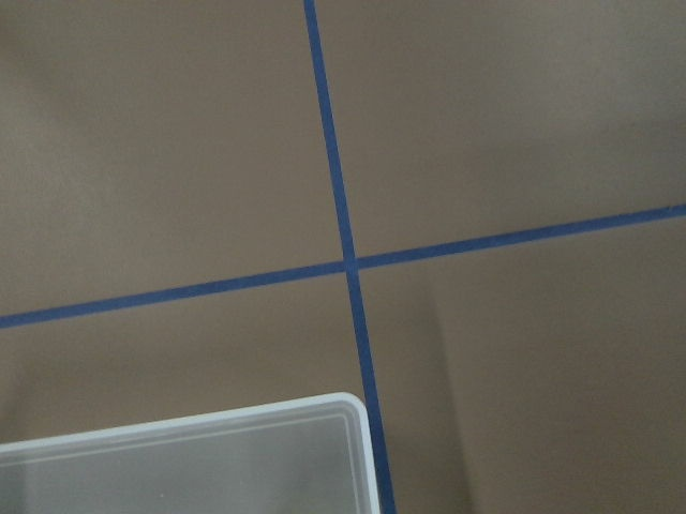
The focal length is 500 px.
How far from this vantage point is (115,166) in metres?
0.47

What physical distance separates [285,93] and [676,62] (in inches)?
14.64

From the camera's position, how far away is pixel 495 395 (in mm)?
401

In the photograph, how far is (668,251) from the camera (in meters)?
0.42

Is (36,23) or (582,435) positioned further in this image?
(36,23)

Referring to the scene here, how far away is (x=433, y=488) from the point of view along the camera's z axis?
0.38m

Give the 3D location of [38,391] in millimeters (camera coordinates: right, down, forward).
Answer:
(-256, 110, 417)

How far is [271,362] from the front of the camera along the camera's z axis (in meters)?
0.41

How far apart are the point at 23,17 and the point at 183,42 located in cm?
17.6

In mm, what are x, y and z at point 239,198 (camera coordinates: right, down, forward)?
(-94, -56, 451)

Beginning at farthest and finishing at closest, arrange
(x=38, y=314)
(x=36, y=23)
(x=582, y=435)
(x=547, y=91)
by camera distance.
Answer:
1. (x=36, y=23)
2. (x=547, y=91)
3. (x=38, y=314)
4. (x=582, y=435)

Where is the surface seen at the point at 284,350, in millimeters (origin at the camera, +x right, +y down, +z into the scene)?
(-49, 76, 417)

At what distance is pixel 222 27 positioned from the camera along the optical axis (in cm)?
49.7

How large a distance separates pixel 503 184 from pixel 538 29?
0.17 m

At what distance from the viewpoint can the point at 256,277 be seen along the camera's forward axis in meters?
0.43

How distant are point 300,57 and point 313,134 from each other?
8.2 centimetres

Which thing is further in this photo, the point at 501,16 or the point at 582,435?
the point at 501,16

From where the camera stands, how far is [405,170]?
45.3 cm

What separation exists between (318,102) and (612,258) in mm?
295

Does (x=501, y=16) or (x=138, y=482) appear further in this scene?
(x=501, y=16)

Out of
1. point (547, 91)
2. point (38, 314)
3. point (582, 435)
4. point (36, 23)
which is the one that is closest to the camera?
point (582, 435)

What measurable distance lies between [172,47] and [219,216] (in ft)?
0.62

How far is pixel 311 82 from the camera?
0.47 metres
